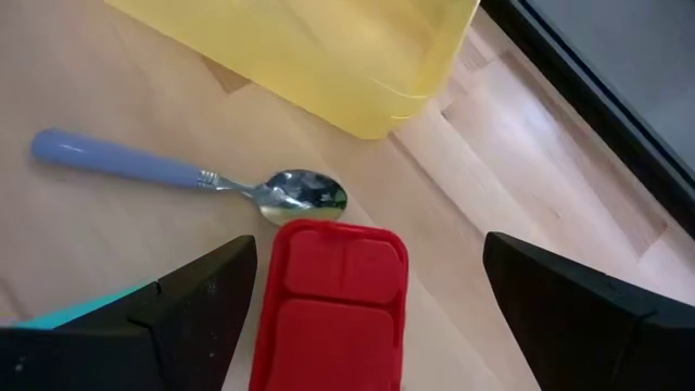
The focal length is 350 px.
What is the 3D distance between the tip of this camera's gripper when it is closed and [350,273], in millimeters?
18

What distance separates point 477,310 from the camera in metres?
0.208

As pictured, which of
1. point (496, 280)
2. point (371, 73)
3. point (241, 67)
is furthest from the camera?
point (371, 73)

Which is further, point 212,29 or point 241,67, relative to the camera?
point 241,67

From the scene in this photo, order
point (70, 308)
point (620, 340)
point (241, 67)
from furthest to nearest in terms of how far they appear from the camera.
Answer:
point (241, 67) → point (70, 308) → point (620, 340)

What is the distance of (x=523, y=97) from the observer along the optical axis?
0.262 metres

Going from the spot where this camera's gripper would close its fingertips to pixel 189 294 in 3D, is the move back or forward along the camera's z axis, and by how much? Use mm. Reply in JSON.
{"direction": "back", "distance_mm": 39}

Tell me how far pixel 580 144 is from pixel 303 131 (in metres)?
0.204

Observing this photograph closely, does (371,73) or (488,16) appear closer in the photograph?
(371,73)

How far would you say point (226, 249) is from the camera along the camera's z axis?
0.095 meters

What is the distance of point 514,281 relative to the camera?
0.321 feet

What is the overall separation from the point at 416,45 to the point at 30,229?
0.254 meters

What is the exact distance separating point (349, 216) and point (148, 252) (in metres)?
0.108

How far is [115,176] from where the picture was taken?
0.188 meters

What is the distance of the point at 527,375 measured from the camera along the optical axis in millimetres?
203

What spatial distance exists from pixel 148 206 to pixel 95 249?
0.104 feet

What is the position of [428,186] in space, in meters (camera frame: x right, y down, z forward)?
(0.052, -0.005, 0.225)

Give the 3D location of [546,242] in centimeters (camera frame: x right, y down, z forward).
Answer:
(13.2, 3.1, 23.0)

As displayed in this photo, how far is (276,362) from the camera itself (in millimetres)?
111

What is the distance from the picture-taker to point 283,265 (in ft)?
0.398

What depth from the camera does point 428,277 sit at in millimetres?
208

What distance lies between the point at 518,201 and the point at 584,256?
0.057m

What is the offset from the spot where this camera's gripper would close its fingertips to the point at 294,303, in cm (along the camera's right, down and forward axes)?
(-2.7, 1.7, 0.7)

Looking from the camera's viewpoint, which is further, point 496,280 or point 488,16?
point 488,16

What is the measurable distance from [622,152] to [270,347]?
11.26 inches

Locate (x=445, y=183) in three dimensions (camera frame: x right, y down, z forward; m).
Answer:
(0.064, -0.008, 0.228)

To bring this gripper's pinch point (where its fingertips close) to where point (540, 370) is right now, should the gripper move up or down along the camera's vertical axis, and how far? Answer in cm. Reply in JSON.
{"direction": "down", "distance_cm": 2.7}
